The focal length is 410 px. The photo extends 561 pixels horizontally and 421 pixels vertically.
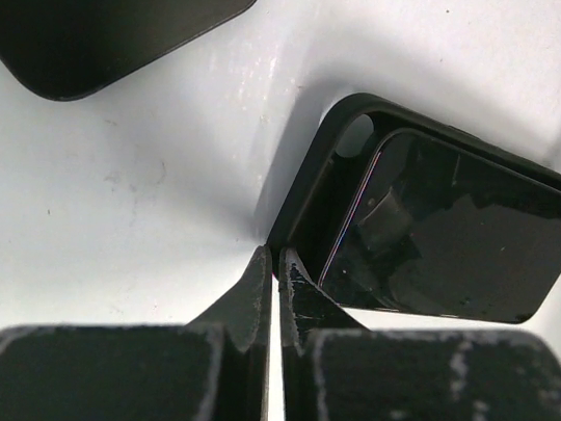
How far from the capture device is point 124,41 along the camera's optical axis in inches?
4.10

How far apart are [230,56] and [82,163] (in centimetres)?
5.4

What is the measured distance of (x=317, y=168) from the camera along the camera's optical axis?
0.135 meters

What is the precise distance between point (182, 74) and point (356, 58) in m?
0.058

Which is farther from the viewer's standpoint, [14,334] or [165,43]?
[165,43]

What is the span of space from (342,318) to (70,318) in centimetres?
10.0

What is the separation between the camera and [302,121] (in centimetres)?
13.8

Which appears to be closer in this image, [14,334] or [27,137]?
[14,334]

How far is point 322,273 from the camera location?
0.145 meters

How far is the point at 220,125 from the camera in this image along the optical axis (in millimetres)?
129

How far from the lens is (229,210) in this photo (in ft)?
0.461

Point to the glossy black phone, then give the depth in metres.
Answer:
(455, 234), 0.160 metres

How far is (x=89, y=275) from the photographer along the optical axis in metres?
0.132

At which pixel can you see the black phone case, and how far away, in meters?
[312, 185], 0.137 meters

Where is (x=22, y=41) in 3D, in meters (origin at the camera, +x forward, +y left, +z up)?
(0.096, 0.062, 0.041)

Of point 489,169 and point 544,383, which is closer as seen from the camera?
point 544,383

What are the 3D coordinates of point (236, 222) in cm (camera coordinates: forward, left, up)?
(14.3, 1.5, -0.4)

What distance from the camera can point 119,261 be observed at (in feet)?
0.439

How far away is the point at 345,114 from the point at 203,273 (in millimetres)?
75
